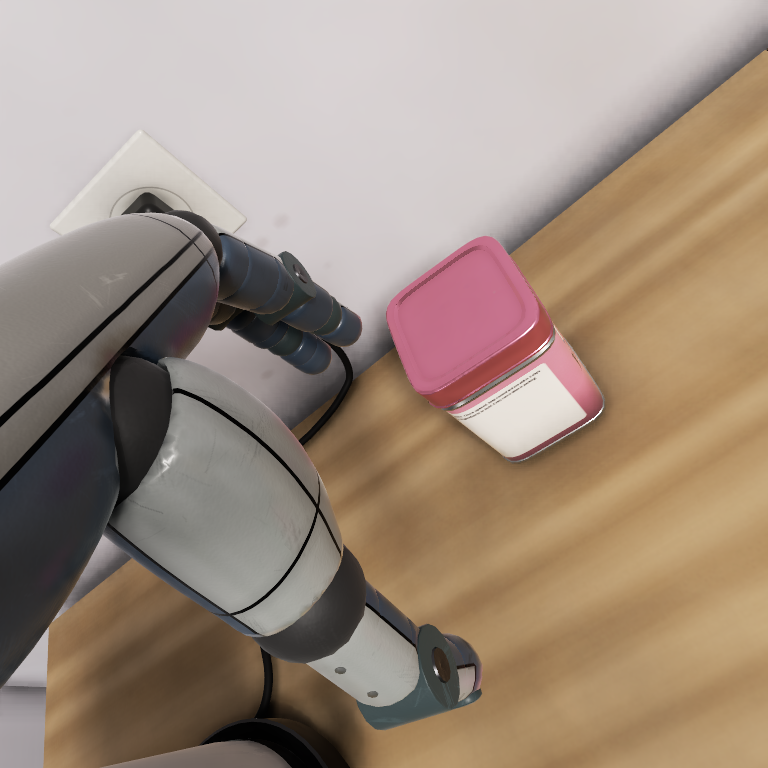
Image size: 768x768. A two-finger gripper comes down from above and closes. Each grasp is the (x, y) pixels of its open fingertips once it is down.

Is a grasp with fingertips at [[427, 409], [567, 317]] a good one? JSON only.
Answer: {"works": true}

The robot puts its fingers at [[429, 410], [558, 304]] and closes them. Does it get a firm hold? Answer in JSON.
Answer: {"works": true}

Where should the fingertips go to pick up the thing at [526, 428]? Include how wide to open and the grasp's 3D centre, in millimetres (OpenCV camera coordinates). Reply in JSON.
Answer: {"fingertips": [[425, 402], [549, 293]], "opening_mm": 90, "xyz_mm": [56, -19, 321]}

